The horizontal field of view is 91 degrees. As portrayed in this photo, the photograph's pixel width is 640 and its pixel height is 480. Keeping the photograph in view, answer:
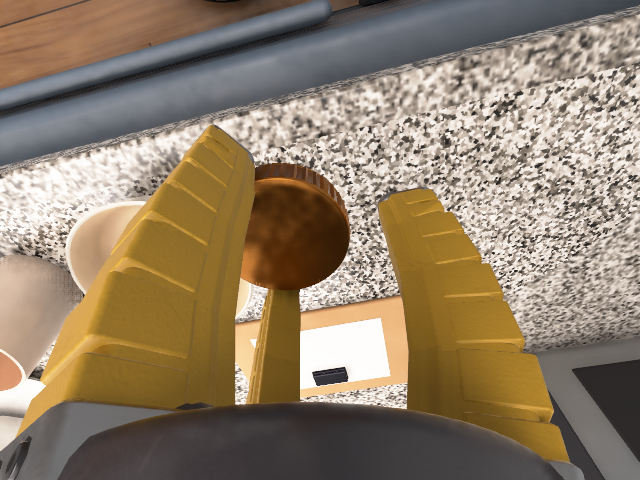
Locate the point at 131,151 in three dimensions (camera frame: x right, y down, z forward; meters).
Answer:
(-0.171, -0.080, 0.285)

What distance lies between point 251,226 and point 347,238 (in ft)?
0.131

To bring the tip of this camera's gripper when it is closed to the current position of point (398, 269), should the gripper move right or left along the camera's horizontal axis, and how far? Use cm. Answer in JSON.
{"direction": "right", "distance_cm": 3.0}

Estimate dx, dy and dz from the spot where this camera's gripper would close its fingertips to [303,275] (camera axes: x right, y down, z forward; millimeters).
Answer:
(-1, 21, 7)

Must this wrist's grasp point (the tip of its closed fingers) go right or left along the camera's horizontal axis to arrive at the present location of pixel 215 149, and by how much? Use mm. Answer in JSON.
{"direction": "left", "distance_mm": 26}

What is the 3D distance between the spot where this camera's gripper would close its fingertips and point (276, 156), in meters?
0.175

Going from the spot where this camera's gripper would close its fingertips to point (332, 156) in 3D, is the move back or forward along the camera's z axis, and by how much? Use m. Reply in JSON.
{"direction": "forward", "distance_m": 0.157}

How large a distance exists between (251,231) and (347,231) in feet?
0.129

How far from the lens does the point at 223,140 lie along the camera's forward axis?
0.347ft

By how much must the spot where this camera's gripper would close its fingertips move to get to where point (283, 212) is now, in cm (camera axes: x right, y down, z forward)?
(-0.8, -0.6, -1.1)

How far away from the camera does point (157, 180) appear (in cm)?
30.2

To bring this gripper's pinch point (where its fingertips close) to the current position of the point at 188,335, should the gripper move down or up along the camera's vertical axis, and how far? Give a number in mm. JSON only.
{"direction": "down", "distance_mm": 20}

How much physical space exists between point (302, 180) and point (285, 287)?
2.13 inches

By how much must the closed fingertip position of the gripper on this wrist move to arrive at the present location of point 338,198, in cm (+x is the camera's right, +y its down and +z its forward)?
(1.4, -1.3, -0.6)

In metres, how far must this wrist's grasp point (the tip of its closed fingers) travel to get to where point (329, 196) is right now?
0.021

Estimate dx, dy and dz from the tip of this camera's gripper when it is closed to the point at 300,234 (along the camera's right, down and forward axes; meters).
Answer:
(-0.002, 0.002, -0.005)

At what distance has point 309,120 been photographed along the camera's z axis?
273 mm

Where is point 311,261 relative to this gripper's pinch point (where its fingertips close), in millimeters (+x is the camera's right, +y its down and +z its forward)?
(2, 14, 3)

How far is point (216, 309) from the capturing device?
0.202 feet

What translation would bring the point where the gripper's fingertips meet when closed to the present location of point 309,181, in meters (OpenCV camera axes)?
(0.002, -0.018, -0.015)
